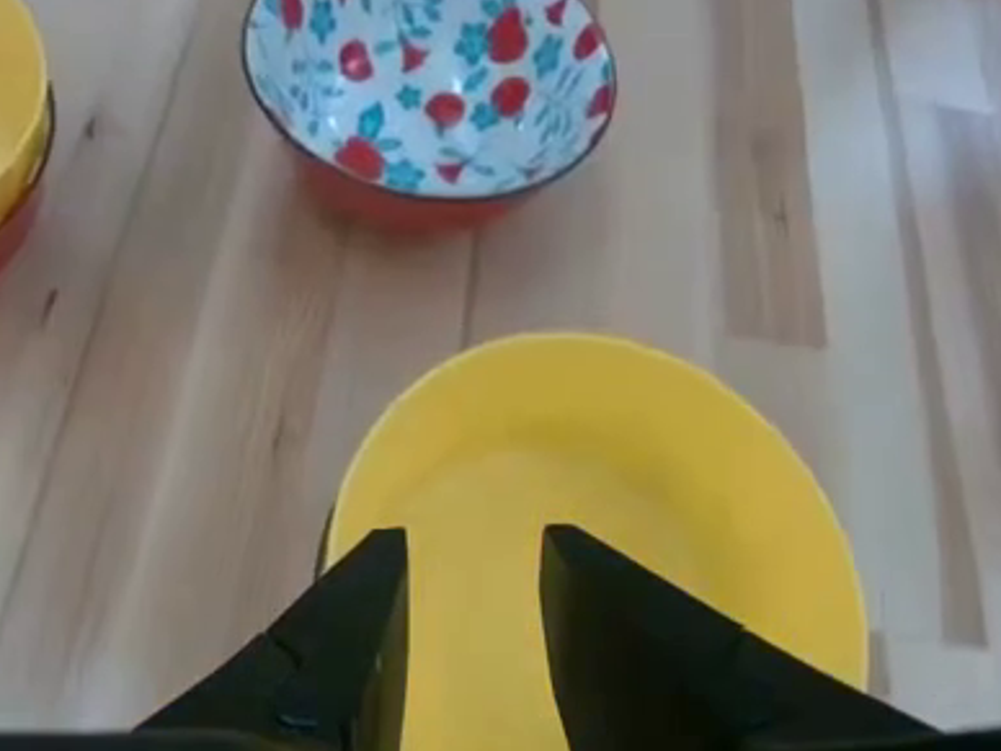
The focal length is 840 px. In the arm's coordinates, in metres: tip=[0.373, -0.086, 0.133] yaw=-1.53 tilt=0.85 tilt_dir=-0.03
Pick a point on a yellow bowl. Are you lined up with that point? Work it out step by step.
Yellow bowl: at (563, 427)
Where the gripper would land if it went straight down: (420, 708)
Gap right in the image ≈ 0.038 m
Gap up in the image ≈ 0.070 m
Image right, in the arm's axes = (cos(yaw), sin(yaw)) = (cos(-1.53), sin(-1.53)) = (0.041, -0.999)
Image up, in the arm's axes = (-sin(yaw), cos(yaw)) = (0.999, 0.041)
Move = gap right × image right + gap up × image up = 0.038 × (0.041, -0.999) + 0.070 × (0.999, 0.041) = (0.071, -0.035) m
Target = tip + move = (0.373, -0.086) + (0.071, -0.035) = (0.444, -0.121) m
Length of the move = √(0.071² + (-0.035)²) = 0.079 m
Lined up (within 0.02 m)? 0.079 ≥ 0.02, so no
